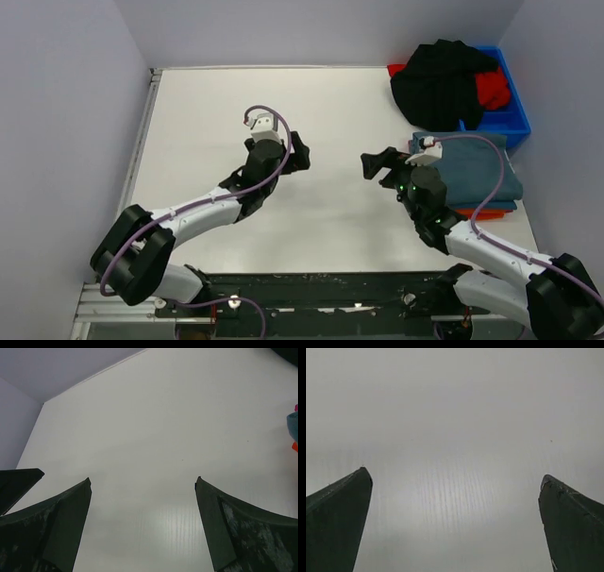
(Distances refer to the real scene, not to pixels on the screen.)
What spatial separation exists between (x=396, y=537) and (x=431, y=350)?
0.19 metres

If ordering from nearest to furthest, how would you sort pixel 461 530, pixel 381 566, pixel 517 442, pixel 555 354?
pixel 381 566, pixel 461 530, pixel 517 442, pixel 555 354

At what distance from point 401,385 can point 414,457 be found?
71 mm

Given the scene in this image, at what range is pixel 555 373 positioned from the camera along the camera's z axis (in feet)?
1.22

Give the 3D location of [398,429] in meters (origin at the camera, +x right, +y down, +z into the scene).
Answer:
(-0.051, -0.028, 0.280)

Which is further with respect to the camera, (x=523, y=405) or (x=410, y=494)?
(x=523, y=405)

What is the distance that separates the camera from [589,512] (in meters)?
0.10

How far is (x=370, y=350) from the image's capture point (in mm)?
288

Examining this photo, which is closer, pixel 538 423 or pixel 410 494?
pixel 410 494

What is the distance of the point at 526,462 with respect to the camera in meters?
0.33

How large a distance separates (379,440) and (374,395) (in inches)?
1.68

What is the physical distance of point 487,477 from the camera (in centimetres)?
30.3

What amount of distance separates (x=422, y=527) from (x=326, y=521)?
15.8 centimetres

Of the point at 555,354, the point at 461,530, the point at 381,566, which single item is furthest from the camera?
the point at 555,354

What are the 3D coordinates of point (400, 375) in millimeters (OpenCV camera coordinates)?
(-52, -81, 294)

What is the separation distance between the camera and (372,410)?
27.5 cm

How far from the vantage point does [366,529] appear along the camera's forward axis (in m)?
0.25

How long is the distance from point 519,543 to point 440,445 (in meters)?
0.12

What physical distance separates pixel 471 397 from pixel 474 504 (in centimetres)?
10.9

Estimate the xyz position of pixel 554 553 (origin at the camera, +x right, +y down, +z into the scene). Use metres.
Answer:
(0.041, 0.038, 0.127)

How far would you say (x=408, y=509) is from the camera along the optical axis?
0.876 feet

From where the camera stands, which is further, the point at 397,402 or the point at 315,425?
the point at 397,402

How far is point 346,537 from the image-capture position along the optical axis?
0.440 ft
